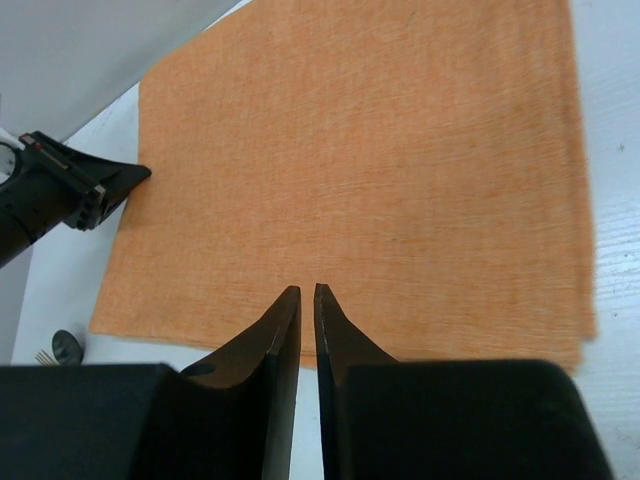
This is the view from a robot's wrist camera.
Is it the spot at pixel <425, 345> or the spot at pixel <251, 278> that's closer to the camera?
The spot at pixel <425, 345> is in front.
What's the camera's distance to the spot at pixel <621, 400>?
Roughly 18 cm from the viewpoint.
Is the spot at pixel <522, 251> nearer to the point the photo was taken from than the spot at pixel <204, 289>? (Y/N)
Y
